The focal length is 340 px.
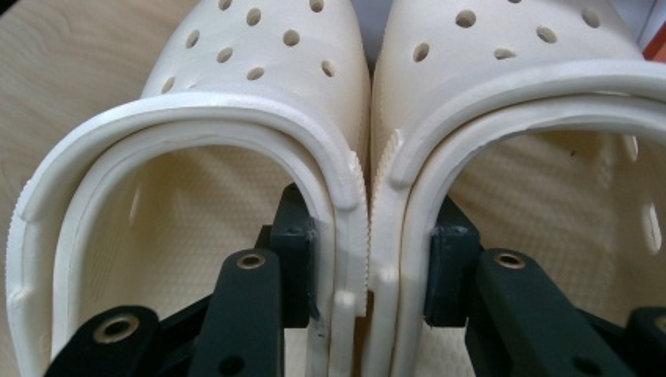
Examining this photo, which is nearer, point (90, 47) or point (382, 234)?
point (382, 234)

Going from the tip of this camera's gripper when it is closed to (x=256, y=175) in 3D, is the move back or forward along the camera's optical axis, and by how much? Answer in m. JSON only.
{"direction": "forward", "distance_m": 0.077}

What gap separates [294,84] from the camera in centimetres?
9.9

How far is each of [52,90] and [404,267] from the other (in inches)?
12.99

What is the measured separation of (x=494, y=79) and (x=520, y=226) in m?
0.12

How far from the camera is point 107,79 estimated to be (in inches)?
10.70

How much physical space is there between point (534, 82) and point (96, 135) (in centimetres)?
10.0

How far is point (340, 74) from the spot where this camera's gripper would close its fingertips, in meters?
0.05

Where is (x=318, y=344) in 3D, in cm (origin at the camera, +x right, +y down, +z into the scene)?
(-0.3, 4.0, 8.8)

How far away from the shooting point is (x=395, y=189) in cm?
8.0

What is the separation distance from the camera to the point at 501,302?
6.3cm

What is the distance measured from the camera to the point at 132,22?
0.962 ft

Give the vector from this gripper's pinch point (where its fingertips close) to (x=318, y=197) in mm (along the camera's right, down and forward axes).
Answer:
(-12, -6, -29)

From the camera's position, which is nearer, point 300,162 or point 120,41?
point 300,162

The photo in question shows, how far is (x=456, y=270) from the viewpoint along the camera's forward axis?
7.7 cm

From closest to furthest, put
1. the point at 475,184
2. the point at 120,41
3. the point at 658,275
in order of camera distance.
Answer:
the point at 658,275
the point at 475,184
the point at 120,41

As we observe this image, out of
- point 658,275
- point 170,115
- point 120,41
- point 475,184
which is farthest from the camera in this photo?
point 120,41

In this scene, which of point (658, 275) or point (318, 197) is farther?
point (658, 275)

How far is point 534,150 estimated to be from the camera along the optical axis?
164 millimetres

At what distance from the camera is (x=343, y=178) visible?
0.08 m

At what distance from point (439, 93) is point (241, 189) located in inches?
5.24

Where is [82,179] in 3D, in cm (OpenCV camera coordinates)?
(-6.5, -0.2, 8.8)

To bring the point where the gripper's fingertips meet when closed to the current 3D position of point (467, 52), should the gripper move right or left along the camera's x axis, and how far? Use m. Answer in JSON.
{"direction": "right", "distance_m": 0.028}

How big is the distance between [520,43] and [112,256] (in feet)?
0.48

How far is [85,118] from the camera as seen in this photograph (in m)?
0.26

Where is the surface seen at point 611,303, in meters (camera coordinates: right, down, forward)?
(0.107, 0.044, 0.129)

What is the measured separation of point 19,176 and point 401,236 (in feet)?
0.98
